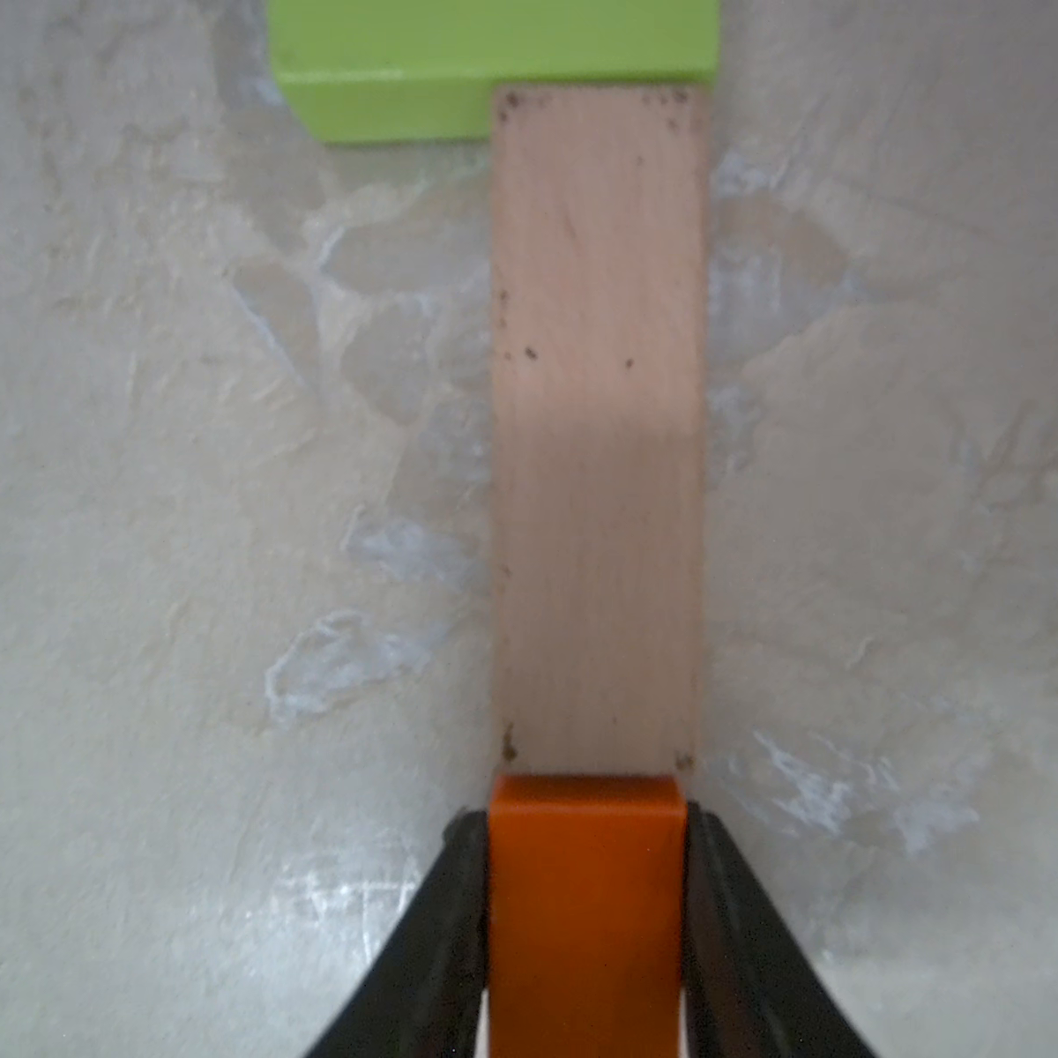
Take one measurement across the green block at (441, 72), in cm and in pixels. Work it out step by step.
True size ≈ 6.0 cm
Edge pixels: (271, 72), (715, 72)
Apparent size = 715 − 271 = 444 px
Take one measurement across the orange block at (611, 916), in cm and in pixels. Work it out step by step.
True size ≈ 2.7 cm
Edge pixels: (489, 916), (681, 916)
Apparent size = 681 − 489 = 192 px
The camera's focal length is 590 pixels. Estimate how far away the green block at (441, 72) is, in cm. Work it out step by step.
Distance from the camera = focal length × true size / apparent size = 590 × 6.0 / 444 = 8.0 cm
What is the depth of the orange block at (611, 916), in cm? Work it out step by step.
Distance from the camera = focal length × true size / apparent size = 590 × 2.7 / 192 = 8.3 cm
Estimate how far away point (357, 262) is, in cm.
9.6
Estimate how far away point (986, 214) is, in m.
0.095
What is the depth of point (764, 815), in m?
0.100
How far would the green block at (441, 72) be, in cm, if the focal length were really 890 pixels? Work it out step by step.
Distance from the camera = focal length × true size / apparent size = 890 × 6.0 / 444 = 12.0 cm
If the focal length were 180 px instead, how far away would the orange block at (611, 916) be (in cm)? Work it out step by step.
Distance from the camera = focal length × true size / apparent size = 180 × 2.7 / 192 = 2.5 cm
